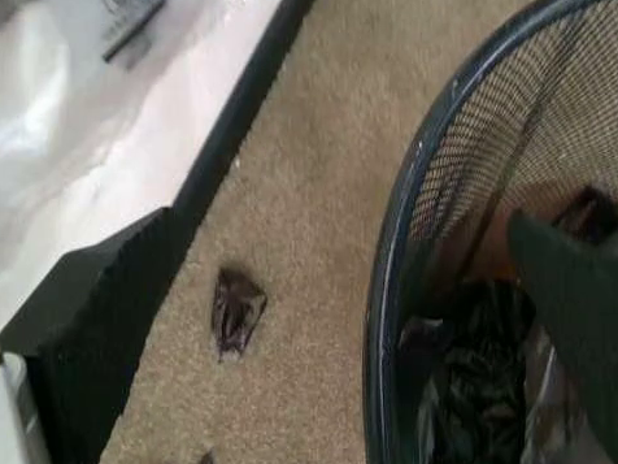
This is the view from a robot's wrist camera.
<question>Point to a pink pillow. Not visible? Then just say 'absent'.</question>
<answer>absent</answer>
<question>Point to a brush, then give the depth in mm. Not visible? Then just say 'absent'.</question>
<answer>absent</answer>
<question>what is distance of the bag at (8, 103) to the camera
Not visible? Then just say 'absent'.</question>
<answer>The bag at (8, 103) sits about 176 millimetres away.</answer>
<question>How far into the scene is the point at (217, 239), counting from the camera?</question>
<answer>That's 435 millimetres.</answer>
